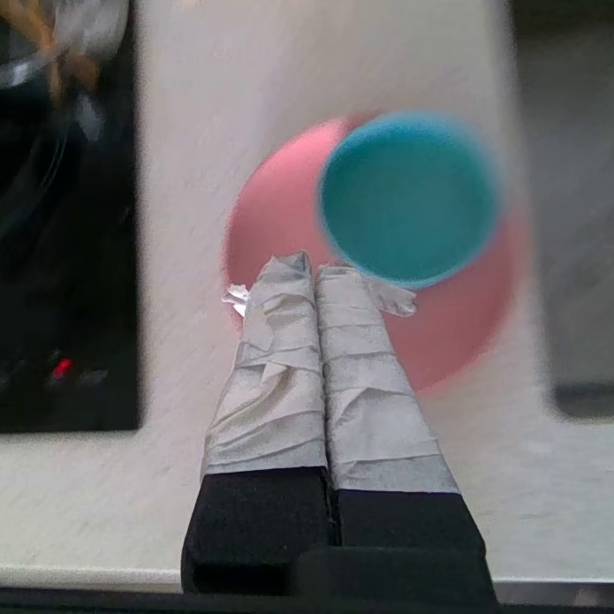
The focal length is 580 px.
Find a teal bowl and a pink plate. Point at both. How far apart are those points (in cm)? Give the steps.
Teal bowl: at (408, 186), depth ≈ 37.9 cm
Pink plate: at (443, 337), depth ≈ 38.2 cm
Gap in the image plane ≈ 10.2 cm
Depth gap = 38.2 - 37.9 = 0.3 cm
Distance = sqrt(gap in the image plane^2 + depth gap^2) = sqrt(10.2^2 + 0.3^2) = 10.2 cm
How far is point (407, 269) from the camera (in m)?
0.354
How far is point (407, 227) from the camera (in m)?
0.369
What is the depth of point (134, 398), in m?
0.429
